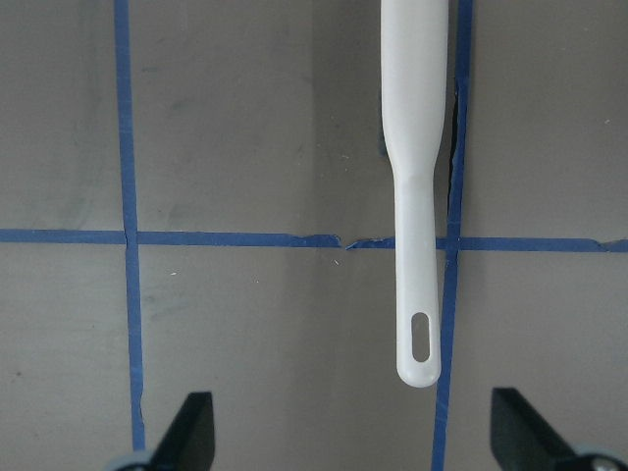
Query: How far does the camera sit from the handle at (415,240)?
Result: ~26.6 centimeters.
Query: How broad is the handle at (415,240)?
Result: ~2.3 centimeters.
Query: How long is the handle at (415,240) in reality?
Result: ~12.2 centimeters.
